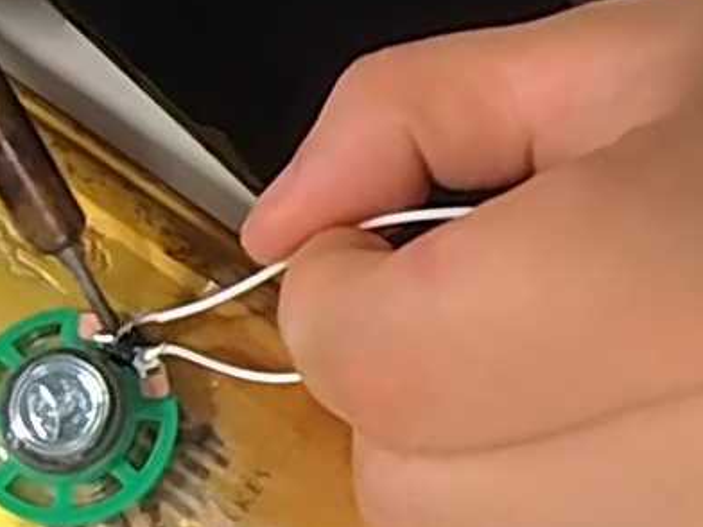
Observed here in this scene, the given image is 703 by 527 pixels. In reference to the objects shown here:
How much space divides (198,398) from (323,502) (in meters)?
0.021

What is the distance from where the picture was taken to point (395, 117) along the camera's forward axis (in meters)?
0.133

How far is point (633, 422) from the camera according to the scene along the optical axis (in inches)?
3.85

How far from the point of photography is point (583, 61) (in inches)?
5.09

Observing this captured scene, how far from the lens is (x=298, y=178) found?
136mm

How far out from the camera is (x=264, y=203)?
13.8 centimetres

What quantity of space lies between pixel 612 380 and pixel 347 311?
0.081 feet

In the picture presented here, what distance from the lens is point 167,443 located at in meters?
0.142

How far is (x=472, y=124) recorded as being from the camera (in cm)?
13.3

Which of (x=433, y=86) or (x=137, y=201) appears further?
(x=137, y=201)

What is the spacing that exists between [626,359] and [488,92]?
0.047m

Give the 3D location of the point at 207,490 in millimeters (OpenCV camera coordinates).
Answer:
(-19, 29, 144)

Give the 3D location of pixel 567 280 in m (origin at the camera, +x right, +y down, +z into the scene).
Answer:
(0.017, 0.001, 0.095)

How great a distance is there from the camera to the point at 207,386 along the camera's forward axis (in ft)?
0.484

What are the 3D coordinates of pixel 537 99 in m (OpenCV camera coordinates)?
(0.021, -0.018, 0.131)

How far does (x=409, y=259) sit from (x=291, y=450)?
5.2 centimetres

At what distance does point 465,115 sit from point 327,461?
0.157 ft

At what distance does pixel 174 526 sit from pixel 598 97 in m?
0.073

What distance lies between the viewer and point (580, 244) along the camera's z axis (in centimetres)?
9.5
